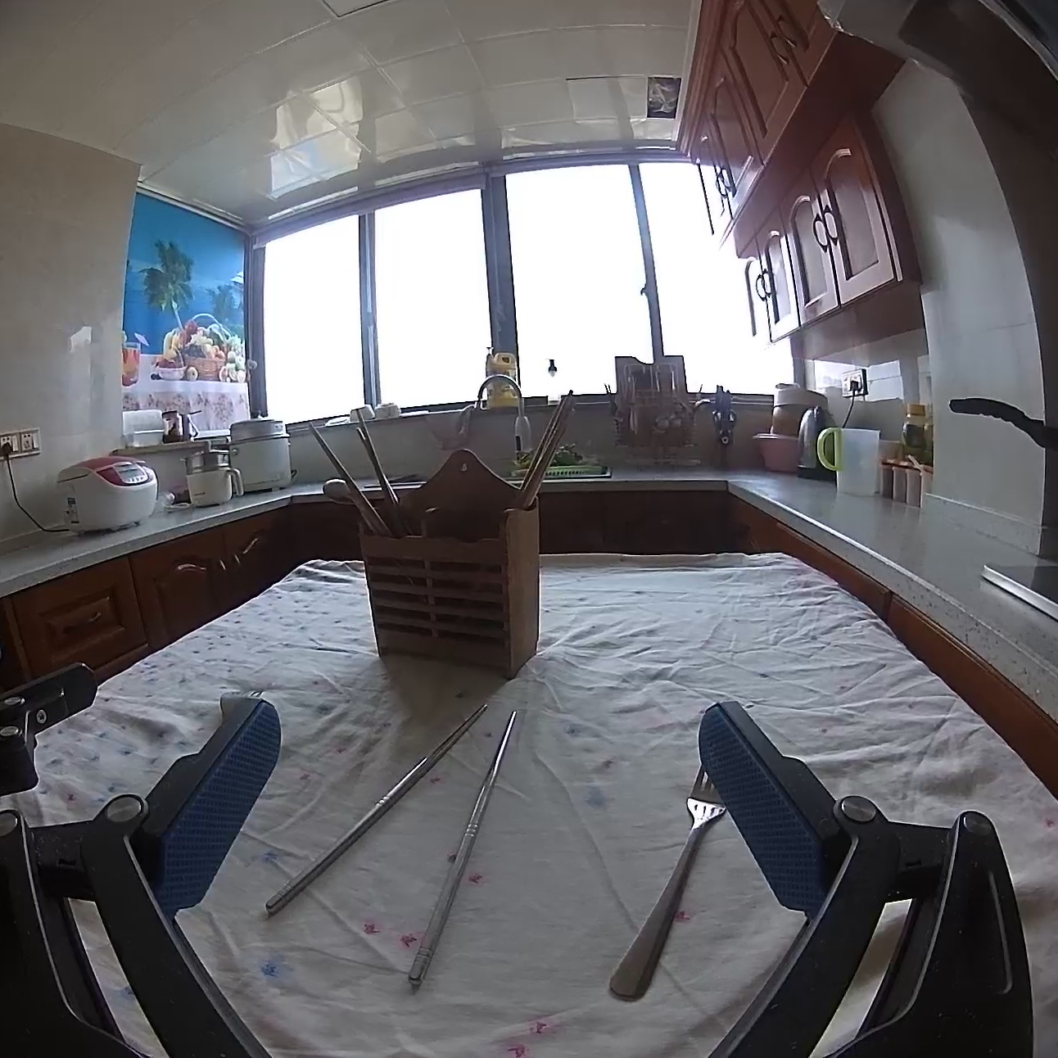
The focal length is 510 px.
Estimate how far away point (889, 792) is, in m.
0.198
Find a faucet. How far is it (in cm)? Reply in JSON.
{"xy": [464, 416], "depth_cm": 198.6}
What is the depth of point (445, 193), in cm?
196.5
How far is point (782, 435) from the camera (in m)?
1.494
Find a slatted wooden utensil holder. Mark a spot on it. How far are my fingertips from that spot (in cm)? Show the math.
Where the fingertips would meet: pixel (491, 694), depth ≈ 12.9 cm
Slatted wooden utensil holder: pixel (445, 598), depth ≈ 42.5 cm
Ahead = object depth - fingertip depth = 42.5 - 12.9 = 29.6 cm
Right of the fingertips ≈ -3.6 cm
Down from the fingertips ≈ -0.1 cm
Straight-line distance = √(ahead² + right² + down²) = √(29.6² + (-3.6)² + (-0.1)²) = 29.8 cm
